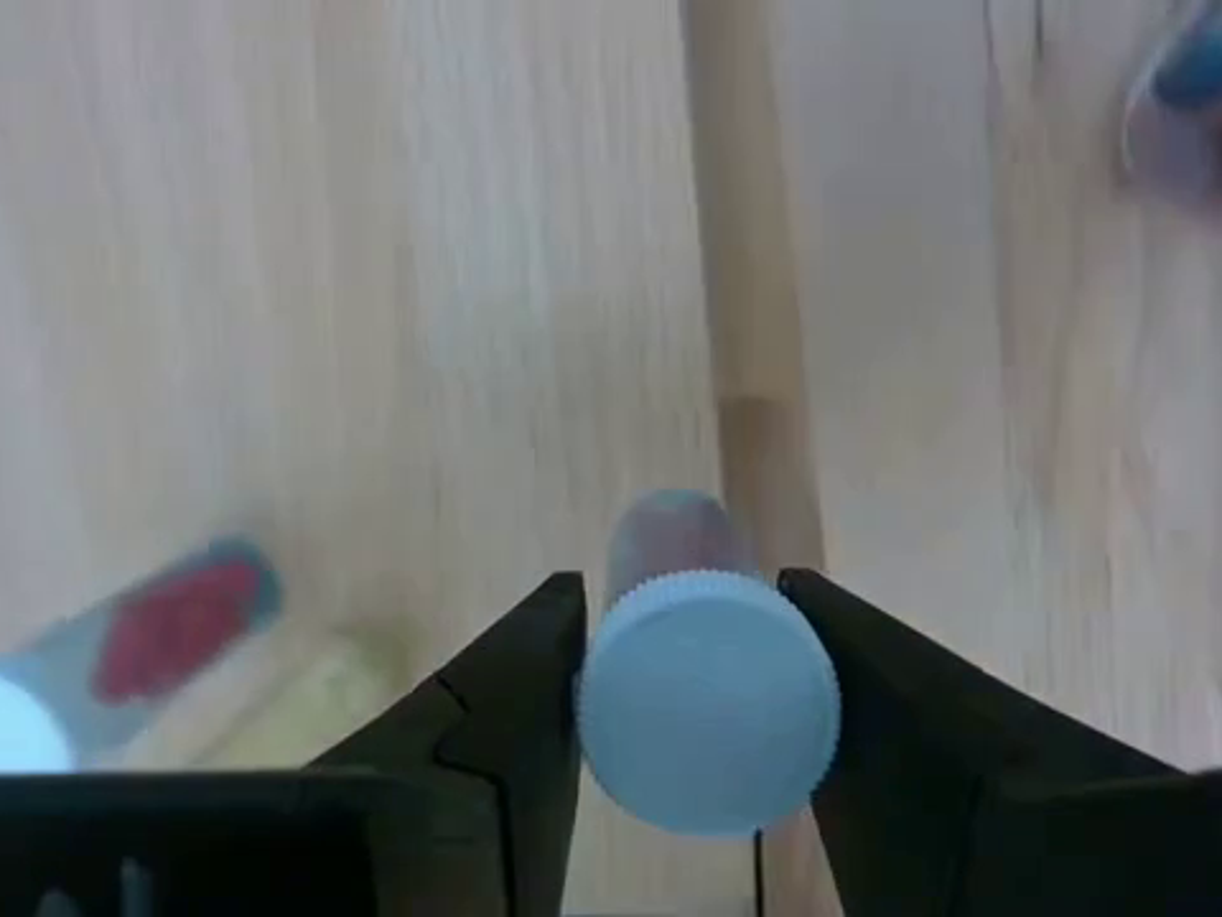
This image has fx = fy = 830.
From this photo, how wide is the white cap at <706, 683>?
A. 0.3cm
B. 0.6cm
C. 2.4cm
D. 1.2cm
C. 2.4cm

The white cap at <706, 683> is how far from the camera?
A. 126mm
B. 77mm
B. 77mm

